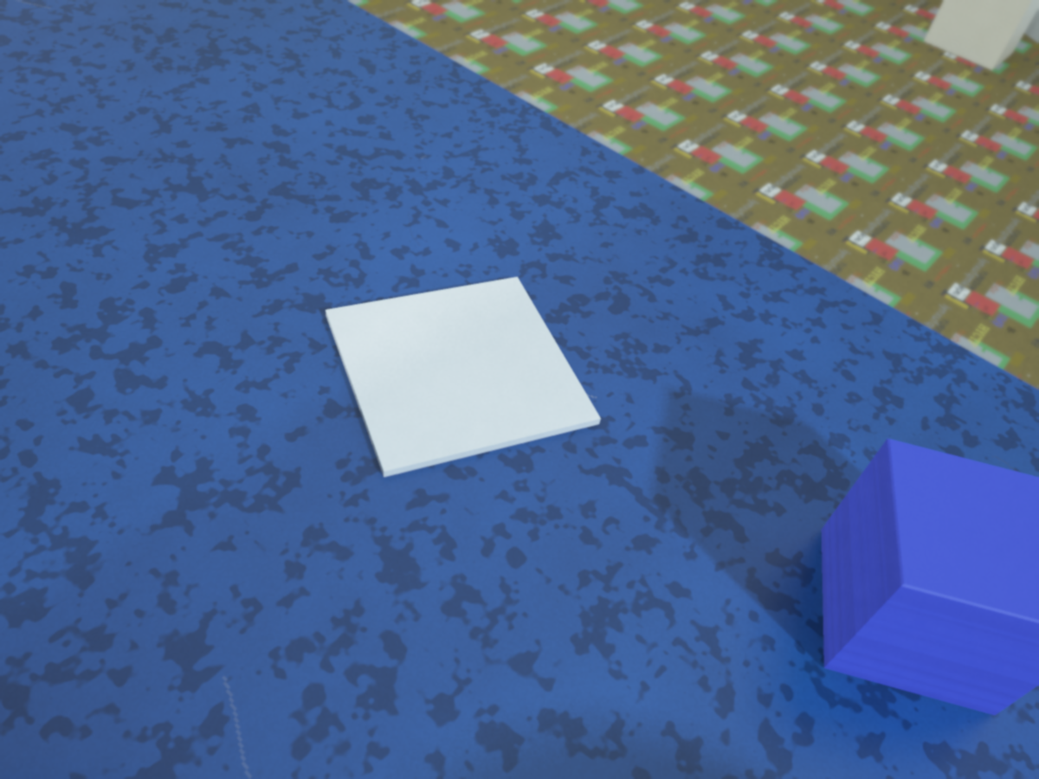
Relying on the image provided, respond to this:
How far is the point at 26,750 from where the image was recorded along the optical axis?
144 millimetres

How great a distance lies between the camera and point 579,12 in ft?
7.191

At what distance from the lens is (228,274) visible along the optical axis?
23.1 cm

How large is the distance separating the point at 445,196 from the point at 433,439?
0.103m

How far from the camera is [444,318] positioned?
22.6 centimetres

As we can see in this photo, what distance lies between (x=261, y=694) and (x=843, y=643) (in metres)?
0.114

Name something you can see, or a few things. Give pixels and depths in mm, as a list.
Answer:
- tile (456, 374): 213 mm

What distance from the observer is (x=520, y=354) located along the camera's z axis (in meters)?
0.221

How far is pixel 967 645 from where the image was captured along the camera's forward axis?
155 millimetres

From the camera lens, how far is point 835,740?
163mm

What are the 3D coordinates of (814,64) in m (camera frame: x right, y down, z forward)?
(0.770, -0.849, 2.156)

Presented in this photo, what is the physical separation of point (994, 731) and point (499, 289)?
0.158 metres

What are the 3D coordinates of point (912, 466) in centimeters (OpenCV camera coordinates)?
(7.9, 1.5, 16.6)

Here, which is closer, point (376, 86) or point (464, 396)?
point (464, 396)

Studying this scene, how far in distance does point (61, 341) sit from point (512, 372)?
11.3 centimetres

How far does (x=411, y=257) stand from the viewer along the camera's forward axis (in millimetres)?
245

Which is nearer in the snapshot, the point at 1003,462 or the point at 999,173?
the point at 1003,462

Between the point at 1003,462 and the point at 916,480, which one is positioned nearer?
the point at 916,480
